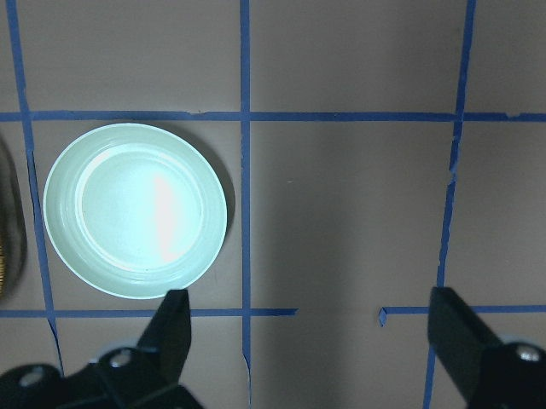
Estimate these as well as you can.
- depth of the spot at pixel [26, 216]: 45.4 centimeters
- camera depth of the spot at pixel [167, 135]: 42.4 centimeters
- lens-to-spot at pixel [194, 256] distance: 46.1 centimeters
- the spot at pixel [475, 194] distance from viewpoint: 46.6 centimeters
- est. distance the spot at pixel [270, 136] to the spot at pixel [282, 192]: 6.6 centimeters
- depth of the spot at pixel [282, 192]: 45.8 centimeters
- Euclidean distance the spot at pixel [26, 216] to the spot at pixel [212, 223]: 21.2 centimeters
